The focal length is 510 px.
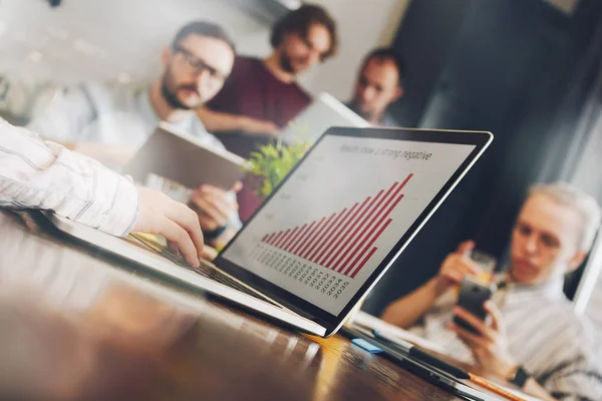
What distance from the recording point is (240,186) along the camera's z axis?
4.47 feet

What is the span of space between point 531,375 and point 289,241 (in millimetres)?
1497

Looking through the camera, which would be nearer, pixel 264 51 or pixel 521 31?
pixel 264 51

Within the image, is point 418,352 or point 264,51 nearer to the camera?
point 418,352

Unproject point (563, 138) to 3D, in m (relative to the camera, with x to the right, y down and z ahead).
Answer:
(1.23, -0.29, 2.40)

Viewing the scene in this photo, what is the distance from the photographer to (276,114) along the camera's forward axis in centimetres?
199

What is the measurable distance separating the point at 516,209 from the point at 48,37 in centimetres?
208

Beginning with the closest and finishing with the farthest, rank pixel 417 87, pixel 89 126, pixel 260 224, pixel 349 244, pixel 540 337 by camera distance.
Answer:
pixel 349 244
pixel 260 224
pixel 89 126
pixel 540 337
pixel 417 87

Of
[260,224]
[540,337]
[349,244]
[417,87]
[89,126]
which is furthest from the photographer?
[417,87]

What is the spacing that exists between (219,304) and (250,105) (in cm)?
150

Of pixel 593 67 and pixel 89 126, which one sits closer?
pixel 89 126

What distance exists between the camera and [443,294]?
2168 mm

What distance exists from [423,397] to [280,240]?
345mm

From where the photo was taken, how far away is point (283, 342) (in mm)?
442

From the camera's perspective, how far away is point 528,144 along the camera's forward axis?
2.47 metres

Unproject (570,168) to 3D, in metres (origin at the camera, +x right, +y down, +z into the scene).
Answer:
(1.23, -0.14, 2.35)

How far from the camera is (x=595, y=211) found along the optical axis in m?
2.11

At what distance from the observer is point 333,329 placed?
55 cm

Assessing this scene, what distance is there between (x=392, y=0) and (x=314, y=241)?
6.23ft

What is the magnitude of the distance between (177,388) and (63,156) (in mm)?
418

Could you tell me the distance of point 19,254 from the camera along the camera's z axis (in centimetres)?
38

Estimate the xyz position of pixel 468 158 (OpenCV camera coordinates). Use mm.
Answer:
(188, -47, 577)

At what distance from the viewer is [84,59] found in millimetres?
1594
